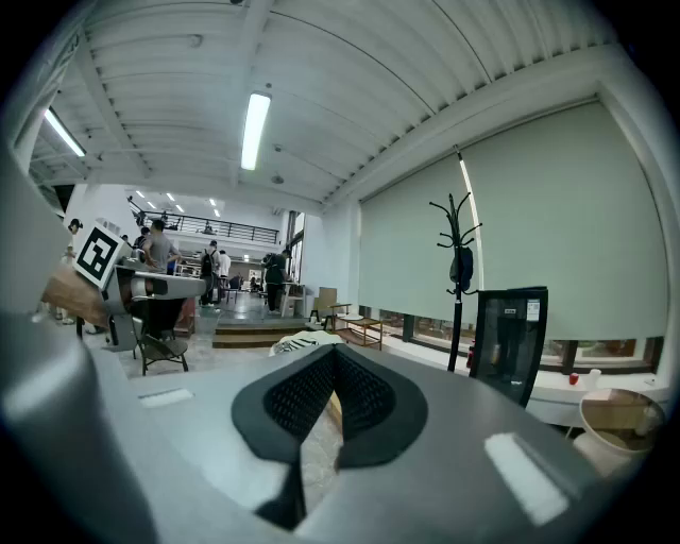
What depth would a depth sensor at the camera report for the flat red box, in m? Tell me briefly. There isn't a flat red box in this view.
Can you tell how far the spot at pixel [323, 255] is from the camera, in m? Tell me briefly. 3.26 m from the camera.
